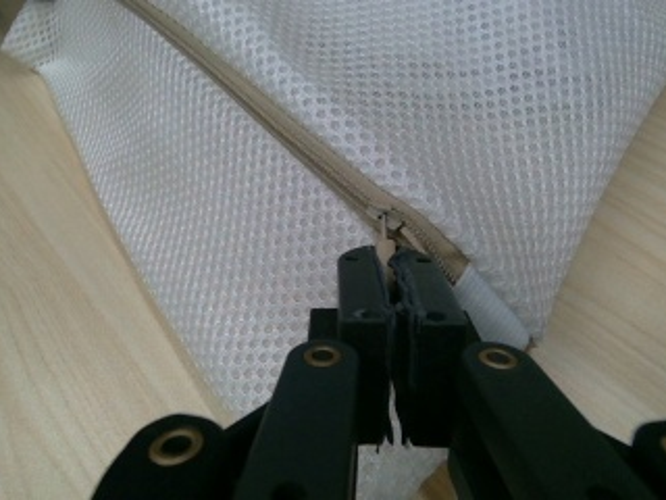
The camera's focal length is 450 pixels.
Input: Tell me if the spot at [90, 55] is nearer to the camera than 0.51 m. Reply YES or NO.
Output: YES
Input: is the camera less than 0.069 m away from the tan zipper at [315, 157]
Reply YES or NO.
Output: NO
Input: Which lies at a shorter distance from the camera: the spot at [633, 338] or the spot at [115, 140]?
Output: The spot at [633, 338]
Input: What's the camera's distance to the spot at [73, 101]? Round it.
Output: 0.22 m
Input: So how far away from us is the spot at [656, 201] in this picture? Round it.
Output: 0.16 m
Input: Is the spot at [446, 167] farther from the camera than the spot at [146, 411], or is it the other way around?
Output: The spot at [146, 411]
